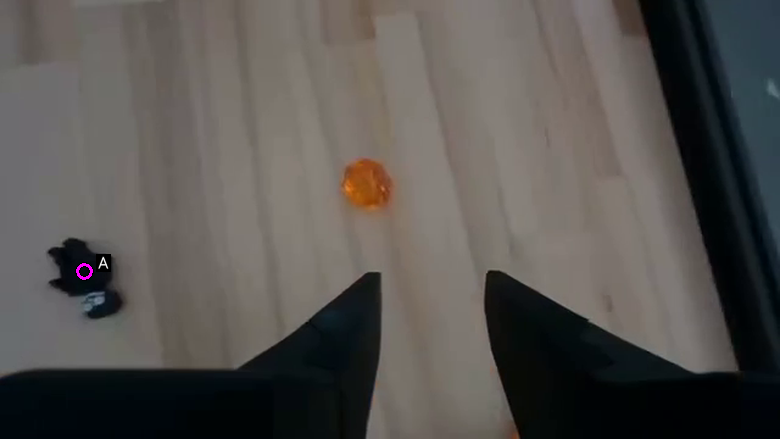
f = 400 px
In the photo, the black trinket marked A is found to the left of the gripper.
